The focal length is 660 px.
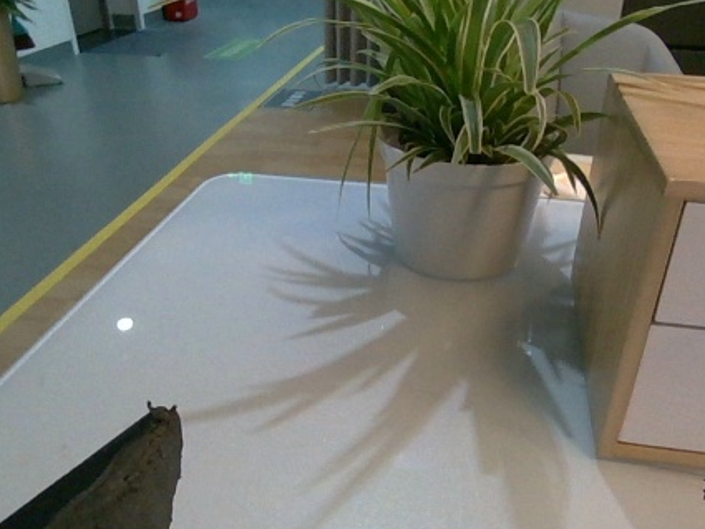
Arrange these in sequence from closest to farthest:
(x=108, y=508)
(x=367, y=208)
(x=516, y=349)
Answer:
(x=108, y=508)
(x=516, y=349)
(x=367, y=208)

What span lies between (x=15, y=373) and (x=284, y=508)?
10.77 inches

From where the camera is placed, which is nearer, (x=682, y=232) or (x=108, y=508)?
(x=108, y=508)

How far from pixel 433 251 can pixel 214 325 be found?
226mm

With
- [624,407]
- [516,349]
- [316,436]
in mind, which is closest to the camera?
[624,407]

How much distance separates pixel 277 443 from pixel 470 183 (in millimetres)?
289

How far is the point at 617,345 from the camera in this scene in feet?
1.40

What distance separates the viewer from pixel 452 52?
57.3 cm

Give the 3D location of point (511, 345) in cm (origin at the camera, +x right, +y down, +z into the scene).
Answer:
(14.3, 7.3, 58.6)

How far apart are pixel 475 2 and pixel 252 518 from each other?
419 mm

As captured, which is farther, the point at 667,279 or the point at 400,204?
the point at 400,204

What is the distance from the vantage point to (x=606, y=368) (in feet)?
1.49

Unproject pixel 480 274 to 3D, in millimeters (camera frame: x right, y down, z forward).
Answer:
(132, 11, 677)

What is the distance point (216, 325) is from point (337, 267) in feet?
0.50

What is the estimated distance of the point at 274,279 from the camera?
68.7 cm

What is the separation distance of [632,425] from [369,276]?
32.6cm

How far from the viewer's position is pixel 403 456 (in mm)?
468

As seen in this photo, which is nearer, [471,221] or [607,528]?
[607,528]

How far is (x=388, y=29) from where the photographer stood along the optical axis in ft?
1.96

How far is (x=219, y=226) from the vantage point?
793mm

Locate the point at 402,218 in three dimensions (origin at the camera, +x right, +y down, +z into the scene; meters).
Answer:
(0.051, -0.047, 0.677)

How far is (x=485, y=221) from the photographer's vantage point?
0.63 metres

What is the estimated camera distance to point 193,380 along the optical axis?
54.5 centimetres
